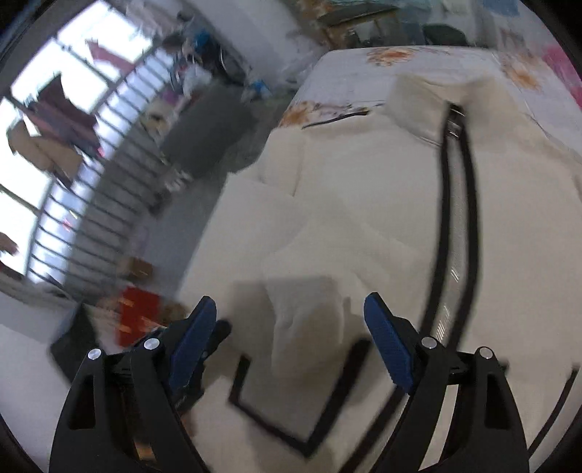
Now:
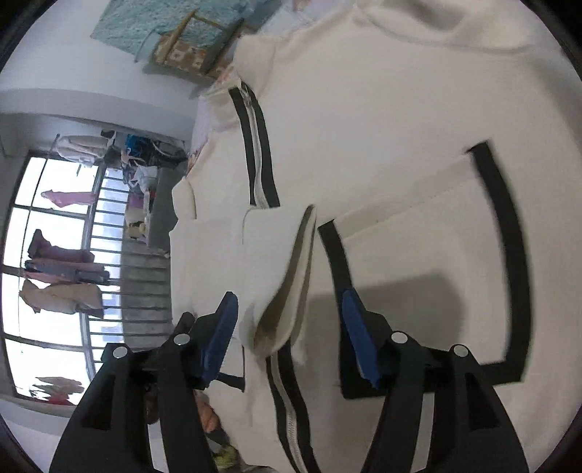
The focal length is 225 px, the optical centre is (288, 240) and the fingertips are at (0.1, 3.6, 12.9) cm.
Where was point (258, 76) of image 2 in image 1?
[488, 127]
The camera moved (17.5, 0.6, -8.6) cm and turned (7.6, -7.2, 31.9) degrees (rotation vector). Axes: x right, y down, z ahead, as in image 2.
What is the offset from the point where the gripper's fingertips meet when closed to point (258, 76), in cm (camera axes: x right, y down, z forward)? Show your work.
Match in image 1: (488, 127)
Lens distortion: too large to triangulate
Depth ≈ 22.2 cm
Right of the camera ≈ -3.7 cm
Down from the camera ≈ -20.4 cm
From the fingertips = (right, down, depth) − fingertips = (-3.7, -20.4, 22.2) − (0.1, 3.6, 12.9) = (-3.8, -24.0, 9.3) cm
Between the fingers? no
